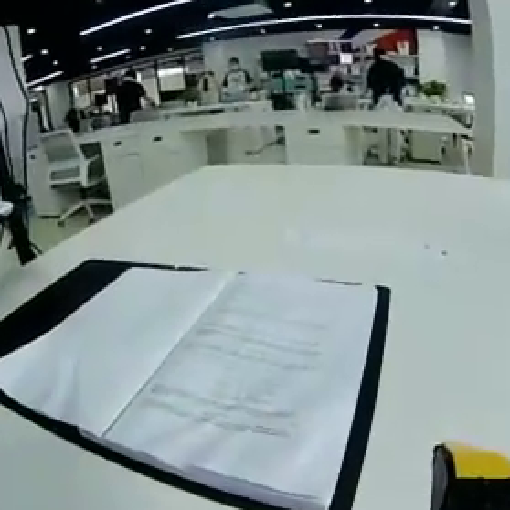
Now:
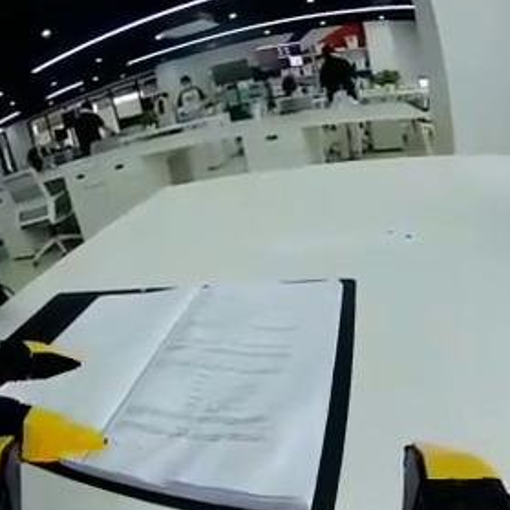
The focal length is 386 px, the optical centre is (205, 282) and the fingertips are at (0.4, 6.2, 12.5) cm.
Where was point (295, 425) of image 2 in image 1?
[320, 425]
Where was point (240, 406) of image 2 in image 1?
[267, 399]
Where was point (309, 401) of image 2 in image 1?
[336, 402]
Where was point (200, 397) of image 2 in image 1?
[228, 384]
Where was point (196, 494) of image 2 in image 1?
[217, 482]
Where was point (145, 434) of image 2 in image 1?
[170, 415]
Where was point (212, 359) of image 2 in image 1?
[243, 347]
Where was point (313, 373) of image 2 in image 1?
[341, 375]
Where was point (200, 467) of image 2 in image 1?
[223, 455]
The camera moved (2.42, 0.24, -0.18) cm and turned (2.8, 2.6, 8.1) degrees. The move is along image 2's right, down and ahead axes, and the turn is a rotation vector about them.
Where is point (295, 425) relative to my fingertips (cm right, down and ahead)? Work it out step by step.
Match in image 1: (320, 425)
Lens distortion: too large to triangulate
Depth by eye ≈ 26.8 cm
Right of the camera ≈ 6.7 cm
Down from the camera ≈ 10.6 cm
Offset = (right, down, depth) − fingertips = (6.7, 10.6, 26.8) − (0.4, 6.2, 12.5) = (6.3, 4.4, 14.3) cm
If I closed now, would that point be between the fingertips? no
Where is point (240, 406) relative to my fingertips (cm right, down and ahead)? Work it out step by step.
Match in image 1: (267, 399)
Lens distortion: too large to triangulate
Depth by eye ≈ 30.4 cm
Right of the camera ≈ 2.9 cm
Down from the camera ≈ 10.1 cm
Offset = (right, down, depth) − fingertips = (2.9, 10.1, 30.4) − (0.4, 6.2, 12.5) = (2.5, 3.9, 17.9) cm
If I closed now, would that point be between the fingertips? no
